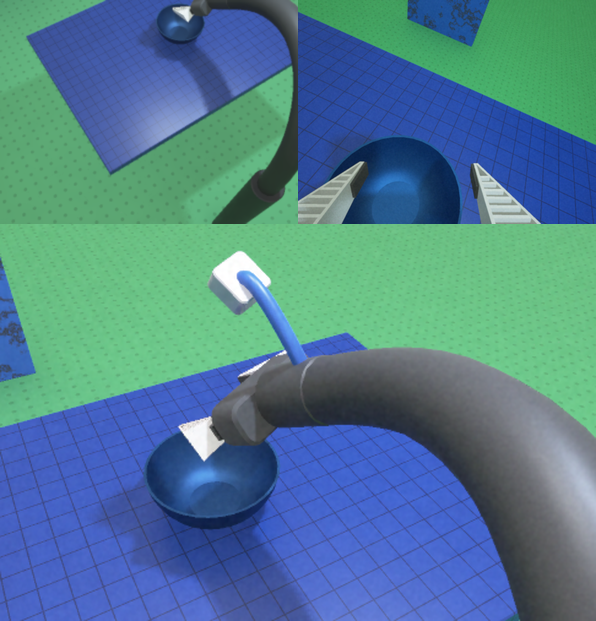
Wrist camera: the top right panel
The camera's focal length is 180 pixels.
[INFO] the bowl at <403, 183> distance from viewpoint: 26.9 centimeters
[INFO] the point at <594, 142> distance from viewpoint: 125.4 centimeters
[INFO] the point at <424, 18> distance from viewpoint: 153.7 centimeters
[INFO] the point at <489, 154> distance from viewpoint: 33.0 centimeters
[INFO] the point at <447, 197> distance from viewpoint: 24.3 centimeters
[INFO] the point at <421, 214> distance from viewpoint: 25.1 centimeters
